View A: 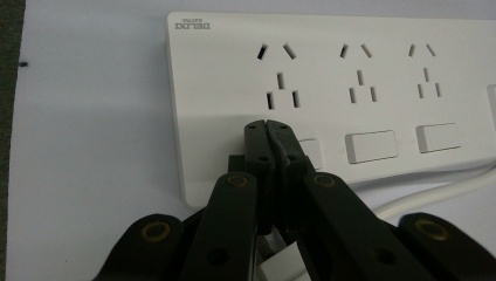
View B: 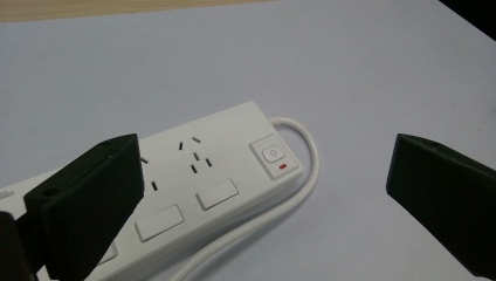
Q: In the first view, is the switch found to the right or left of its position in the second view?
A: Right.
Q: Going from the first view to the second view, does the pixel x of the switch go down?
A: Yes.
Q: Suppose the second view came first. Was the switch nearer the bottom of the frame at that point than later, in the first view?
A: Yes.
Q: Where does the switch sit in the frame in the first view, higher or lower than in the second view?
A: Higher.
